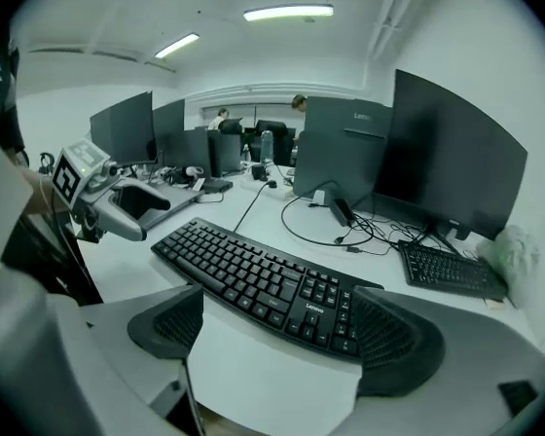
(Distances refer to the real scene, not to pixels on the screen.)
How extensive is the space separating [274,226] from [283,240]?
0.205 ft

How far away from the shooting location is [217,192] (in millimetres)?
570

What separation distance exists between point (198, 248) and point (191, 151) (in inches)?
23.08

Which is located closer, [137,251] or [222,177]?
[137,251]

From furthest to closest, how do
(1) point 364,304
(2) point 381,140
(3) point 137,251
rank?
1. (2) point 381,140
2. (3) point 137,251
3. (1) point 364,304

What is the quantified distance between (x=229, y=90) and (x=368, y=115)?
3464 millimetres

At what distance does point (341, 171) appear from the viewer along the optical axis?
0.457m

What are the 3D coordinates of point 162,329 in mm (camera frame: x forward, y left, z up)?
(44, 46, -47)

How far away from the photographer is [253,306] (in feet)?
0.628

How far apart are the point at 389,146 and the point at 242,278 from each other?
455mm

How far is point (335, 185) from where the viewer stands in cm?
48.7

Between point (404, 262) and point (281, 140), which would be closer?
point (404, 262)

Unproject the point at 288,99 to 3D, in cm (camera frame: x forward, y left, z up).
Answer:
(251.9, -33.0, 243.1)

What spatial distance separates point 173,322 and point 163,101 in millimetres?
4841

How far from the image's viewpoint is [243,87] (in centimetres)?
247.7

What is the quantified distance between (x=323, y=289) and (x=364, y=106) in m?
0.707

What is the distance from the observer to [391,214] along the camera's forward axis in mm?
451

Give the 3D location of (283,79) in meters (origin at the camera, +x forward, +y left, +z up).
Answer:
(2.202, -0.217, 2.691)

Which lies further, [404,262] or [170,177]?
[170,177]

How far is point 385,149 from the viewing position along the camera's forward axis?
0.304 m

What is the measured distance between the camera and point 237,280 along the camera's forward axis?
22.4cm

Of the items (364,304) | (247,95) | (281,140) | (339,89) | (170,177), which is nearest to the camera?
(364,304)

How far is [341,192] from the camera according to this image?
1.606ft
